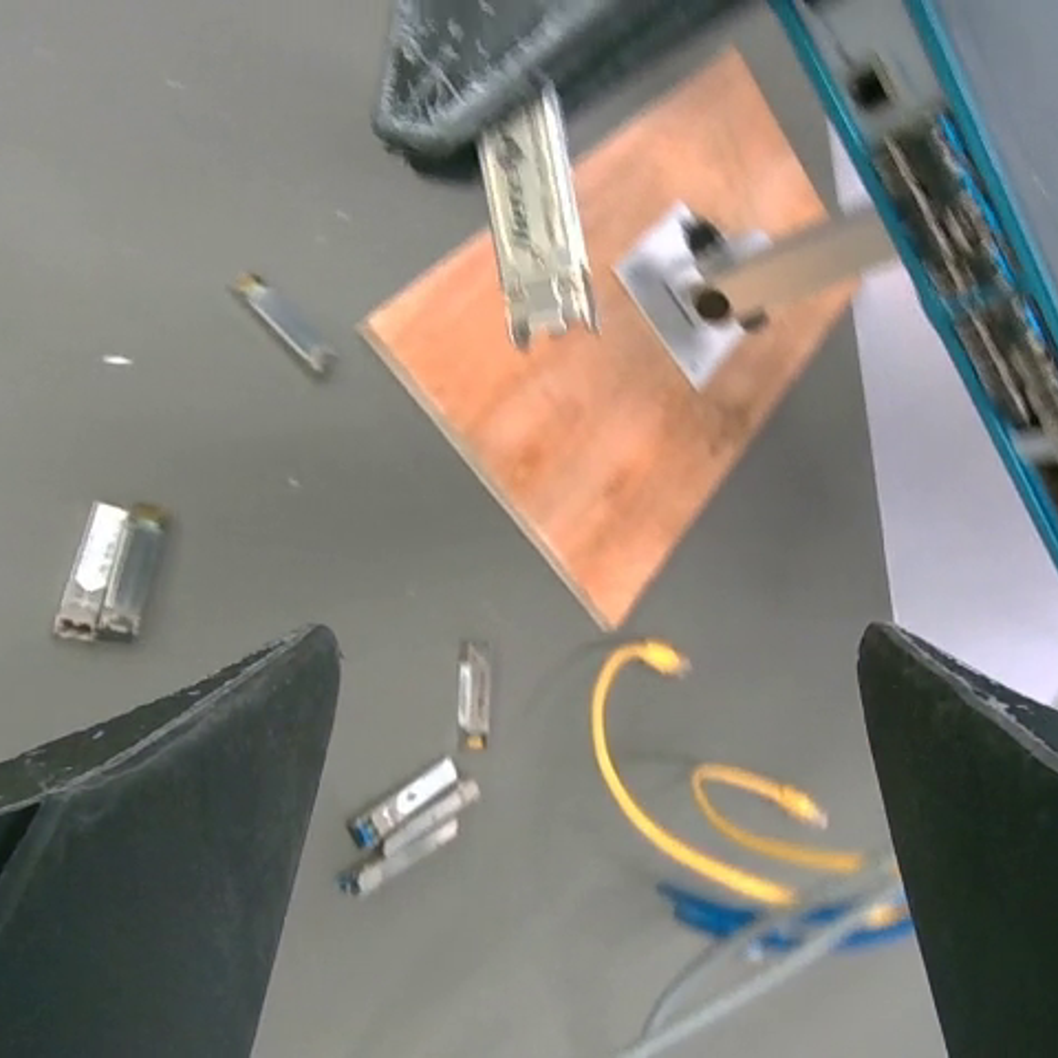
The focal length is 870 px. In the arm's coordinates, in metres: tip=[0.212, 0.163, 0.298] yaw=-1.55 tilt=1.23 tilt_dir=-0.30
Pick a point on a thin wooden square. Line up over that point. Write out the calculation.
Thin wooden square: at (587, 430)
Where the gripper would land: (139, 699)
Offset right in the image ~ 0.223 m
Offset up in the image ~ 0.167 m
Image right, in the arm's axes = (cos(yaw), sin(yaw)) = (cos(-1.55), sin(-1.55)) = (0.021, -1.000)
Image up, in the arm's axes = (-sin(yaw), cos(yaw)) = (1.000, 0.021)
Move = offset right * image right + offset up * image up = 0.223 * (0.021, -1.000) + 0.167 * (1.000, 0.021) = (0.172, -0.219) m
Goal = tip + move = (0.212, 0.163) + (0.172, -0.219) = (0.384, -0.056) m
Length of the move = sqrt(0.172**2 + (-0.219)**2) = 0.278 m
Lined up before the move (within 0.02 m)? 0.278 >= 0.02, so no
